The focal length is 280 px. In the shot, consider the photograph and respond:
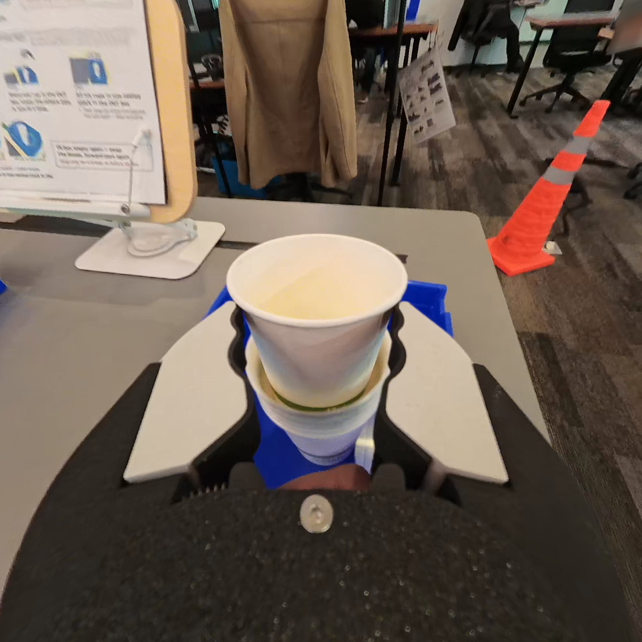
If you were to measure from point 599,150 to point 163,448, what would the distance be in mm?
3823

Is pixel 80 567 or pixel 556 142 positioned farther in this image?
pixel 556 142

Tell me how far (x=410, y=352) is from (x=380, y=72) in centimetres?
586.4

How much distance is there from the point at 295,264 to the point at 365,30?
1959 millimetres

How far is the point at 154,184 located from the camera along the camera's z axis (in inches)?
12.89

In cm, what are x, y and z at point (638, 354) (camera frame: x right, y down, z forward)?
(130.4, 13.7, 113.9)

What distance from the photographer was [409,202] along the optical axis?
6.581 feet

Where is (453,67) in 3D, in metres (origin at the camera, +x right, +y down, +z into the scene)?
(2.285, -4.379, 4.806)

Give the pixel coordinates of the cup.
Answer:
[317,314]

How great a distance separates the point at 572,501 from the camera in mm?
55

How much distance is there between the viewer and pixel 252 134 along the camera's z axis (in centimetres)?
132.4

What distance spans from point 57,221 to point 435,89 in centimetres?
209.3

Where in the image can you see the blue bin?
(427, 300)

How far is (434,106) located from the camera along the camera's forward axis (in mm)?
1776

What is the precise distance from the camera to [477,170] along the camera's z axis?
7.551ft

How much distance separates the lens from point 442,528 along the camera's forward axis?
0.05 meters

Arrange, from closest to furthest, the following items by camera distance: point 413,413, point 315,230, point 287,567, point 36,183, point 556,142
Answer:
1. point 287,567
2. point 413,413
3. point 36,183
4. point 315,230
5. point 556,142

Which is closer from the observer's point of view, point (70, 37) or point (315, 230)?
point (70, 37)

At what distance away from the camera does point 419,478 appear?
67 mm
